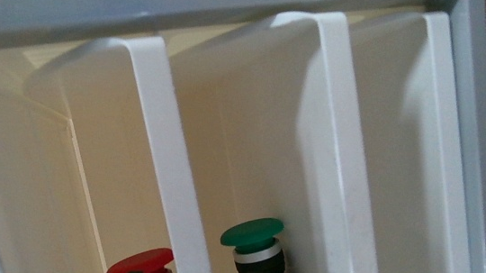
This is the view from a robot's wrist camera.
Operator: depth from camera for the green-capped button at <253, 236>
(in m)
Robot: 0.202 m
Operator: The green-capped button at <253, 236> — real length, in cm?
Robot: 3.6 cm
